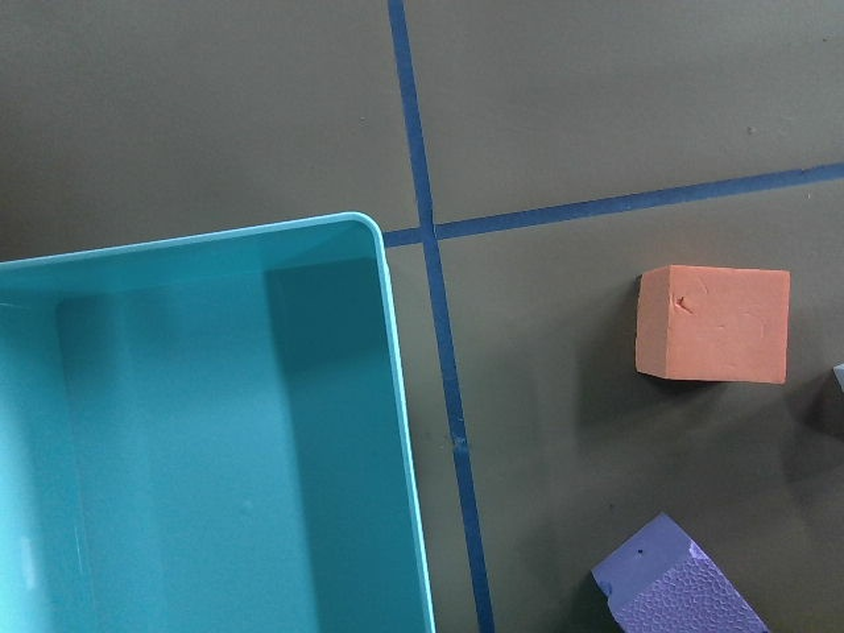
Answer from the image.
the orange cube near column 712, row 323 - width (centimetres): 8.1
